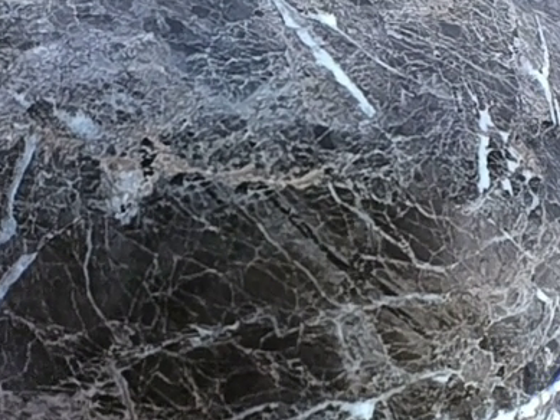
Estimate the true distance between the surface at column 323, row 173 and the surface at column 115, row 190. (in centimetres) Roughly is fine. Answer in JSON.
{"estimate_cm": 7}
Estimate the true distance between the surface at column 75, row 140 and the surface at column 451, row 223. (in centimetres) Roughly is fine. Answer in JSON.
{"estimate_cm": 13}
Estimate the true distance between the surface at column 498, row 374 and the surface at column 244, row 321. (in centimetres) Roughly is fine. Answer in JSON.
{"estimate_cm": 10}
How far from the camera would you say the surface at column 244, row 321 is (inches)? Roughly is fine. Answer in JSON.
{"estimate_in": 5}
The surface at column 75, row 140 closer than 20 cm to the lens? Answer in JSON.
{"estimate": true}
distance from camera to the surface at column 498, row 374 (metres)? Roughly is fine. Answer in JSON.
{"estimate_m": 0.17}
